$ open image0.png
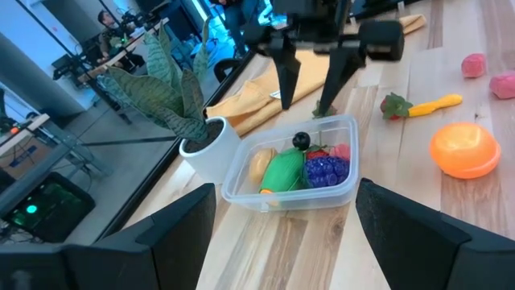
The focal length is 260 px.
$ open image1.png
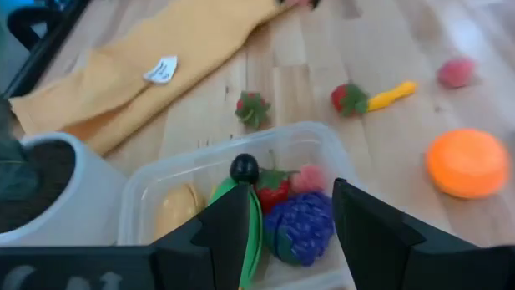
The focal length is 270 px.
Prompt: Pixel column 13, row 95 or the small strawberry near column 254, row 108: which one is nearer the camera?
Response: the small strawberry near column 254, row 108

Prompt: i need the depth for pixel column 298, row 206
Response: 0.193 metres

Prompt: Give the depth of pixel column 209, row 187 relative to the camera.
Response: 0.230 metres

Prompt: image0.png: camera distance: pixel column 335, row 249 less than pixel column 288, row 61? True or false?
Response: true

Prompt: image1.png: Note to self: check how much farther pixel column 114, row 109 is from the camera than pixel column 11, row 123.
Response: 0.153 metres

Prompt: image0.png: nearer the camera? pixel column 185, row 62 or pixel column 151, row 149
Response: pixel column 151, row 149

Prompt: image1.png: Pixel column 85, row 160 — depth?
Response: 0.212 metres

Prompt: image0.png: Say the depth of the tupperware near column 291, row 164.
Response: 0.334 metres

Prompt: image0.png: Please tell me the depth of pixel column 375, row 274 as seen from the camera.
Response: 0.240 metres

